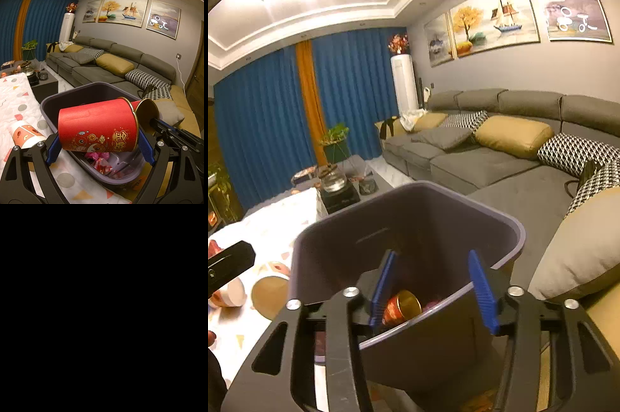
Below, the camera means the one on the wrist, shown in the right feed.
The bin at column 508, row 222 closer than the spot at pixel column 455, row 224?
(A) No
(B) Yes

B

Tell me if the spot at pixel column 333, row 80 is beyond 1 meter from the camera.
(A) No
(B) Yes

B

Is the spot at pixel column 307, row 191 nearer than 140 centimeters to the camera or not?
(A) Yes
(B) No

A

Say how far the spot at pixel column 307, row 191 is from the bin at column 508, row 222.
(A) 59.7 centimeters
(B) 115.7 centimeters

A

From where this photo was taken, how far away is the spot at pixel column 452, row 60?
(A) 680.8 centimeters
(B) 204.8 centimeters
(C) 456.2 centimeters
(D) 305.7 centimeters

B

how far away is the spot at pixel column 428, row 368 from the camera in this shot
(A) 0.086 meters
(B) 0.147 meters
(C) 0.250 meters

B

